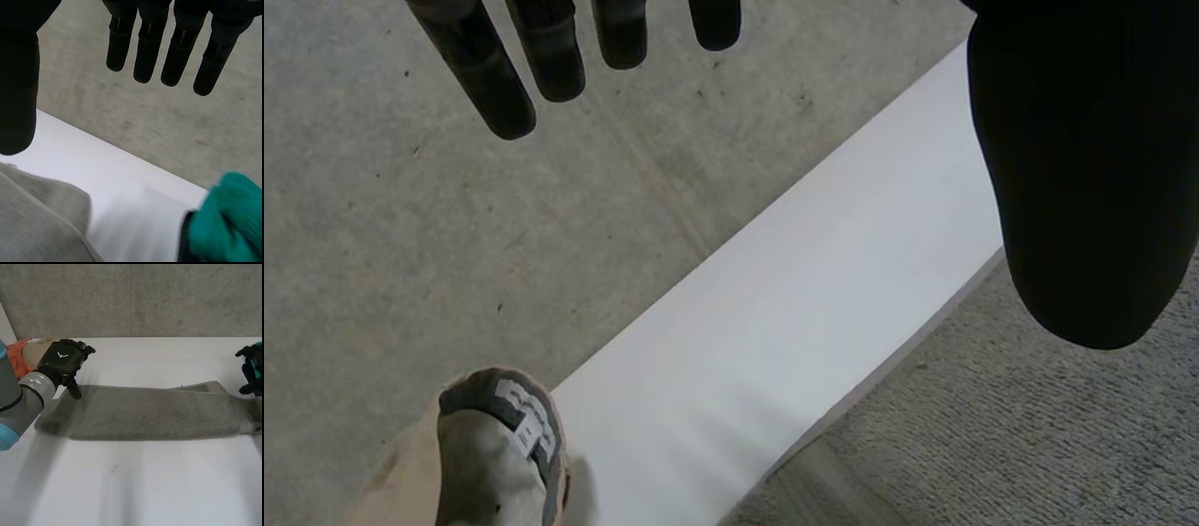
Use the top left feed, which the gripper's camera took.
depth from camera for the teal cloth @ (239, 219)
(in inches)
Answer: 7.9 inches
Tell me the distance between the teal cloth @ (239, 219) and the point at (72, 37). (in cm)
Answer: 64.6 centimetres
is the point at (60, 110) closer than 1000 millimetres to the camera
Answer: yes
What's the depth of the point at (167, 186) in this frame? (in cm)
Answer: 47.5 centimetres
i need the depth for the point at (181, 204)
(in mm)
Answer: 409 millimetres
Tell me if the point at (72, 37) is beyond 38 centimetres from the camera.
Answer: yes
